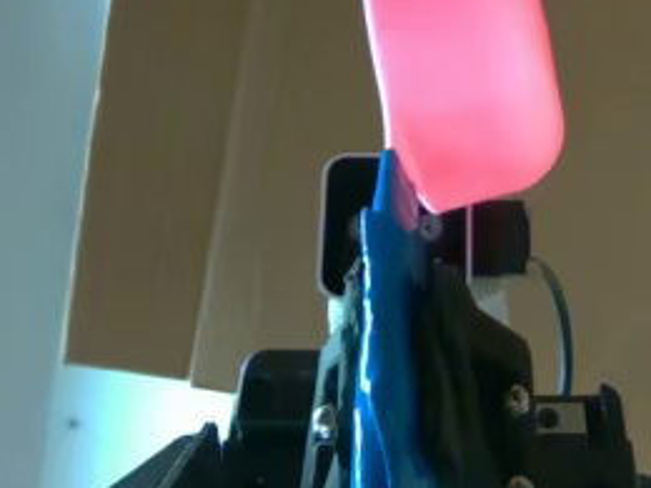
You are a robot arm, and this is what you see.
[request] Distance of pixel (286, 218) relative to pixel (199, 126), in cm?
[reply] ~12.9 cm
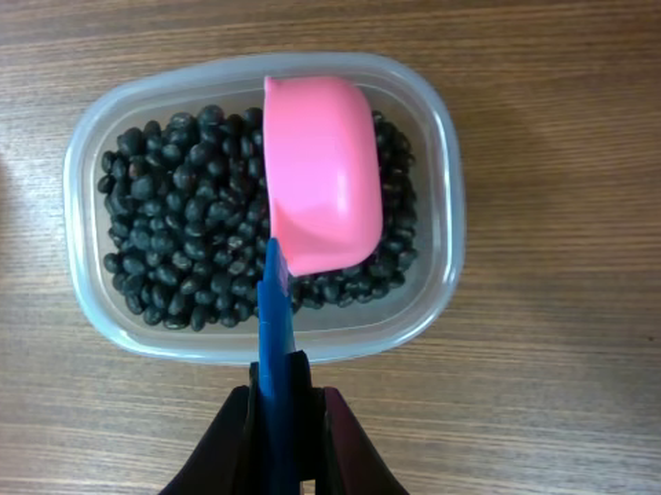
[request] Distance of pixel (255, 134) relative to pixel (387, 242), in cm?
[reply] ~7.6 cm
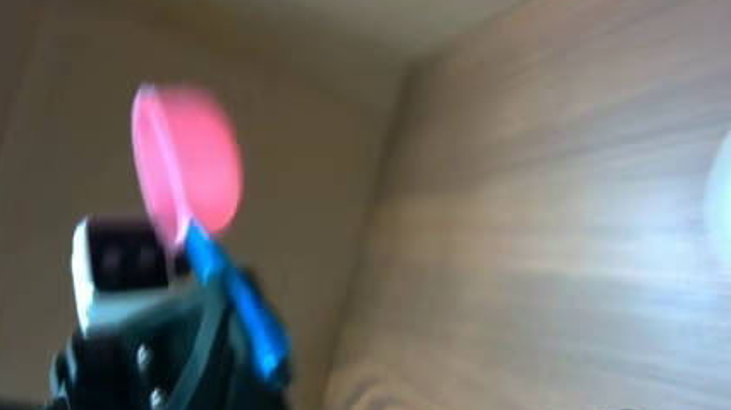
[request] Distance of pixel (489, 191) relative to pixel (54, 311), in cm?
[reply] ~66.1 cm
